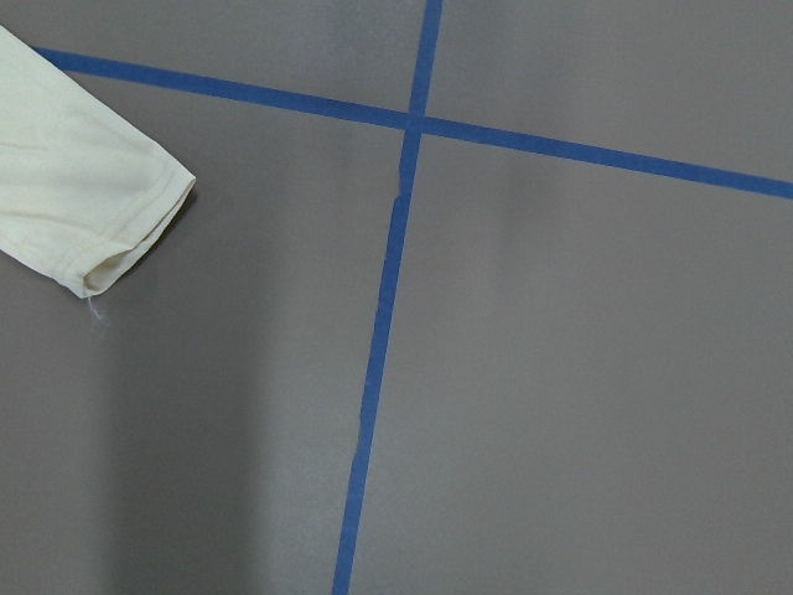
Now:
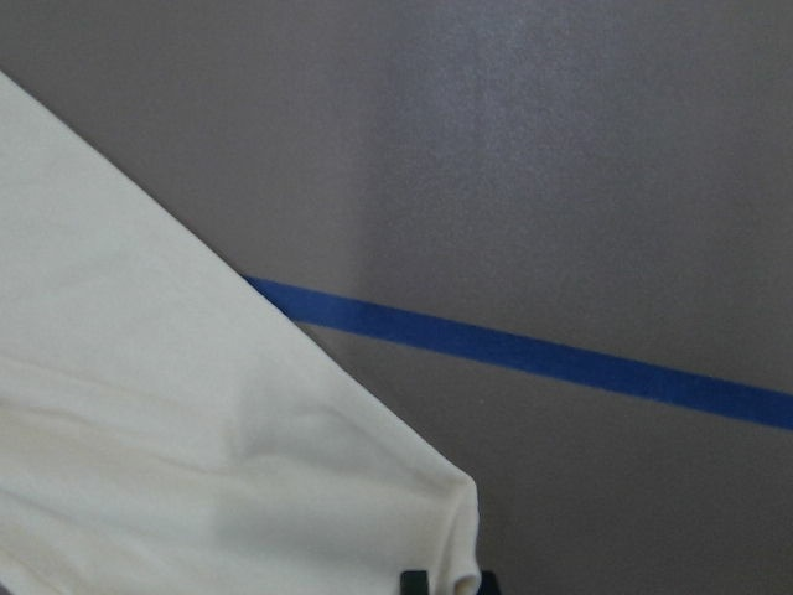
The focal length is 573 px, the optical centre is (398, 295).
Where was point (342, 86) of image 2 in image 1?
out of view
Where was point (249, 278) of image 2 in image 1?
[36, 49]
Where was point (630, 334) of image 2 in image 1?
[244, 70]
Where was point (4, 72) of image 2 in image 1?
out of view
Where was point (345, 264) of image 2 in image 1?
[89, 39]
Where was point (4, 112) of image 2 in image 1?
out of view
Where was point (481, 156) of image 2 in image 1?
out of view
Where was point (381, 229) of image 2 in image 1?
[107, 18]
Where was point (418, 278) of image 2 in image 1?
[130, 45]
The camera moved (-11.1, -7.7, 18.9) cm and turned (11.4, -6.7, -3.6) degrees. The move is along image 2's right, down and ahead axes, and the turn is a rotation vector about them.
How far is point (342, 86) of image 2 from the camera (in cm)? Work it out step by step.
In image 1: out of view, so can't triangulate
Depth by eye ≈ 18.4 cm
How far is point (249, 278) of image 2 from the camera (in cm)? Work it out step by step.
In image 1: (36, 49)
Lens distortion: small
Corrected for the turn = (36, 49) rotated by (-11.4, 6.7, 3.6) degrees = (153, 168)
Parallax in y = 168 − 278 = -110 px
Pixels from centre = 168 − 295 = -127 px
Depth = (focal length × move down − pixels from centre × move ahead) / parallax = (573 × (-7.7) − (-127) × 18.9) / (-110) = (-4412.1 − (-2400.3)) / (-110) = -2011.8 / (-110) = 18.3 cm
